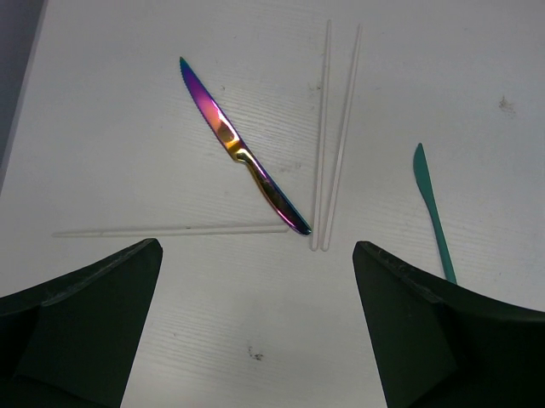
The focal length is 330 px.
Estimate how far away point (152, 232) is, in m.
0.325
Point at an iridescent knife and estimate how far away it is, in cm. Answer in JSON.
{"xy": [224, 131], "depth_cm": 32.8}
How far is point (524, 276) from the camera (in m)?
0.328
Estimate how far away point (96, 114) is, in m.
0.328
